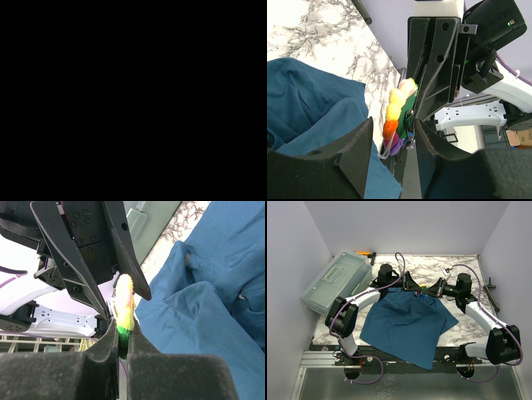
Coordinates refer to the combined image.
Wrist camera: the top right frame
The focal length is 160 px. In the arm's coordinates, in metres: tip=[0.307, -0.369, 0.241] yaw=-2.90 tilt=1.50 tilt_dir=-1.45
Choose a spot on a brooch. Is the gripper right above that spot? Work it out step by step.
Brooch: at (398, 99)
Going straight down, the gripper lands at: (393, 122)
Offset right in the picture ≈ -0.020 m (measured parallel to the ground, though from here the point appears right of the landing spot)
Offset up in the picture ≈ 0.008 m
Picture right, in the arm's axes = (cos(yaw), sin(yaw)) = (cos(-2.90), sin(-2.90)) = (-0.971, -0.239)
Picture up, in the arm's axes = (-sin(yaw), cos(yaw)) = (0.239, -0.971)
Move = offset right × picture right + offset up × picture up = -0.020 × (-0.971, -0.239) + 0.008 × (0.239, -0.971) = (0.021, -0.003) m
Target = tip + move = (0.307, -0.369) + (0.021, -0.003) = (0.328, -0.372) m
Distance to move = √(0.021² + (-0.003)²) = 0.021 m
Lined up (within 0.02 m)? 0.021 ≥ 0.02, so no
